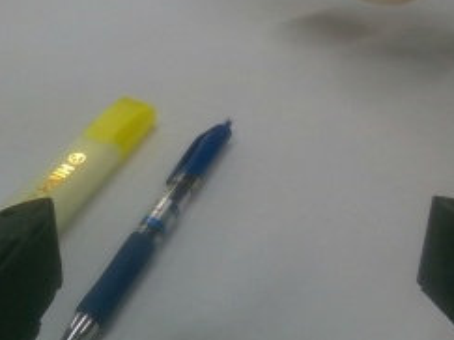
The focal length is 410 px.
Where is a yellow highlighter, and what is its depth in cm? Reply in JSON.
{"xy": [71, 178], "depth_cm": 17.8}
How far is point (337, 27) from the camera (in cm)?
34.7
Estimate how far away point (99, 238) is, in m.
0.173
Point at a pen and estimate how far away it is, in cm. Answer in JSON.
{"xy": [96, 307], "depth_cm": 14.2}
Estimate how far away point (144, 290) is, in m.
0.157
